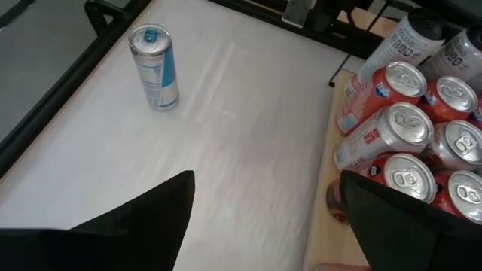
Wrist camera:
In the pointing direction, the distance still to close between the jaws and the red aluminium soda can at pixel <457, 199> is 11.0 cm.
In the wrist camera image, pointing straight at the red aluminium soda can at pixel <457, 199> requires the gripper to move down.
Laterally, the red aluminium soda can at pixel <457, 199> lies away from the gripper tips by 20.4 cm right.
